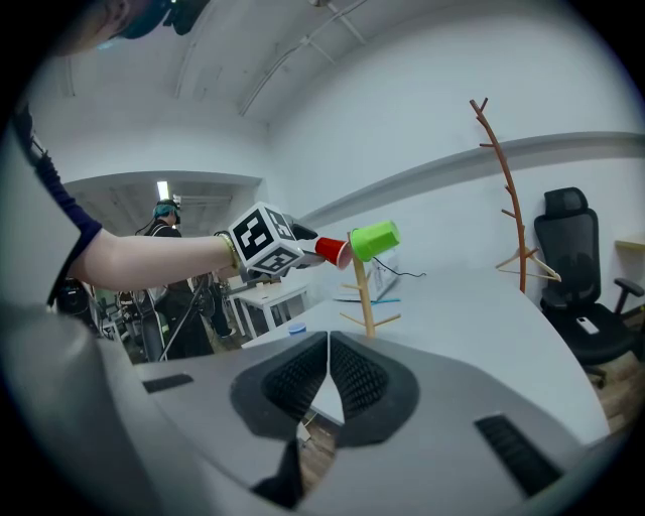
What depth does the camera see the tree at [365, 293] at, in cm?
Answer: 31.4 centimeters
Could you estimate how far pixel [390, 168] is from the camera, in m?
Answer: 0.962 meters
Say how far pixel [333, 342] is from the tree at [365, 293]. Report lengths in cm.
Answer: 23.1 centimeters
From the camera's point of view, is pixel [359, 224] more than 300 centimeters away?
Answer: No
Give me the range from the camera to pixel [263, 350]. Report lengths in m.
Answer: 0.074 meters
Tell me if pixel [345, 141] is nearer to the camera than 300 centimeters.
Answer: Yes
